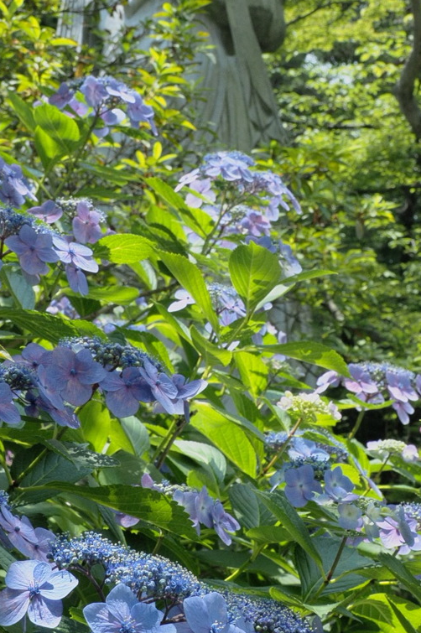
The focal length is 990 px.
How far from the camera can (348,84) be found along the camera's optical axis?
10555 millimetres

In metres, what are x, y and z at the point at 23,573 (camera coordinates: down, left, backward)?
(0.18, 0.13, -0.69)

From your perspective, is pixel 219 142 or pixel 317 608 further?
pixel 219 142

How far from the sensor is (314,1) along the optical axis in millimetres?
8356

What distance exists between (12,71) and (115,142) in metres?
0.77

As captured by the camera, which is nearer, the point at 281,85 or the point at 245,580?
the point at 245,580

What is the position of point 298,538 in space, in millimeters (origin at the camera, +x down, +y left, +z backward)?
(191, -75, -855)

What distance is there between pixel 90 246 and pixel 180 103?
10.5 feet

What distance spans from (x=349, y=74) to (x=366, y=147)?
2.25 meters

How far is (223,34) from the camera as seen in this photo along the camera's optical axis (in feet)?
18.1

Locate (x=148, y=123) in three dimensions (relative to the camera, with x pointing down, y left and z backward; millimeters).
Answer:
(-446, 145, -2276)

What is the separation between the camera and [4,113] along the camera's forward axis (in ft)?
7.62

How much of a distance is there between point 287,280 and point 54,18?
3651 mm

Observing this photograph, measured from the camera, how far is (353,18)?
1015 centimetres

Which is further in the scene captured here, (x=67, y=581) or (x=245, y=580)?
(x=245, y=580)

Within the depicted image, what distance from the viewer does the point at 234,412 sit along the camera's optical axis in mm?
1180

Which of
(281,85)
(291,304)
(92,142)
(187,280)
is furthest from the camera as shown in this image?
(281,85)

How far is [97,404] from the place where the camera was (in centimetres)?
106

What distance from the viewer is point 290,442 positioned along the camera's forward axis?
3.81 ft

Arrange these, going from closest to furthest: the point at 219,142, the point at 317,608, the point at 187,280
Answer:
the point at 317,608, the point at 187,280, the point at 219,142

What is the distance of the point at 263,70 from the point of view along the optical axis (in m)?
5.65

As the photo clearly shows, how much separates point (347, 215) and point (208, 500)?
11.1ft

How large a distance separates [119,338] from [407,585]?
449 millimetres
